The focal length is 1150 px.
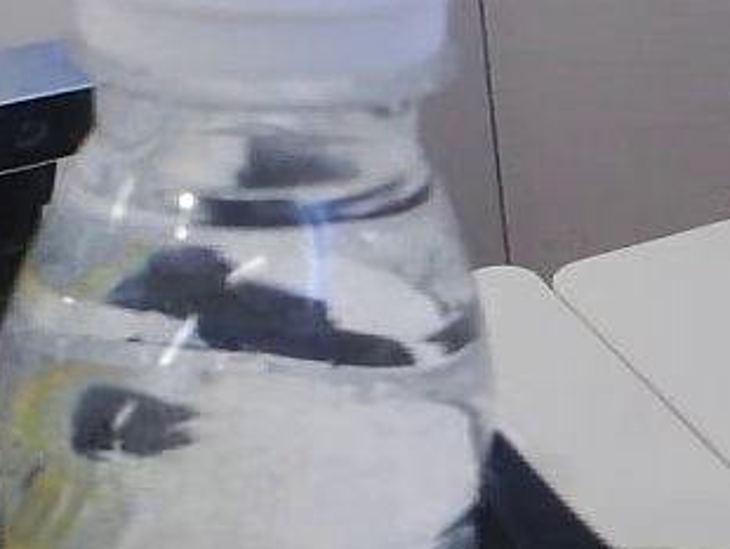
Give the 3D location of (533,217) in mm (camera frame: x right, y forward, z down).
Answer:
(222, 1564, -76)

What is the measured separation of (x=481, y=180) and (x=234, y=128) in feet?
4.811

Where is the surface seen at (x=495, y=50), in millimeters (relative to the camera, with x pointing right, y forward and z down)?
(161, 1445, -278)

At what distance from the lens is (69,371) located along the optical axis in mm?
88

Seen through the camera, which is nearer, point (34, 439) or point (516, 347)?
point (34, 439)

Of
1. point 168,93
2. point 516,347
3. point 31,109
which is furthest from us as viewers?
point 516,347

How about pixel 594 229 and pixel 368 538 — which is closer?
pixel 368 538

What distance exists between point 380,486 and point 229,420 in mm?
13

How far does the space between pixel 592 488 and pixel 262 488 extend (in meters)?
0.589

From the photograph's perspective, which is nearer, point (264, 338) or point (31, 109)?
point (264, 338)

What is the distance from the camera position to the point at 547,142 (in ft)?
4.961

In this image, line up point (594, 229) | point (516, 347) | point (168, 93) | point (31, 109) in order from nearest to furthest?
1. point (168, 93)
2. point (31, 109)
3. point (516, 347)
4. point (594, 229)

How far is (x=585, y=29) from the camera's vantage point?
1.441 meters

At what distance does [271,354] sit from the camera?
0.087 m

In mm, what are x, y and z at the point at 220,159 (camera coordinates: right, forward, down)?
(-11, 88, -9)

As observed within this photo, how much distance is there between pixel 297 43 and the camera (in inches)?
3.28

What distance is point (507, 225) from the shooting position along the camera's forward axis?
156.4cm

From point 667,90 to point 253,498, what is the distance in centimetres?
147.0

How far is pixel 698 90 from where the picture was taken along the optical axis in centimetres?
148.8

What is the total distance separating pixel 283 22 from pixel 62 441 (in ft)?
0.119

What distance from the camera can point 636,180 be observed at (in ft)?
5.069

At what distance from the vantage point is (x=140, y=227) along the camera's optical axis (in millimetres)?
89
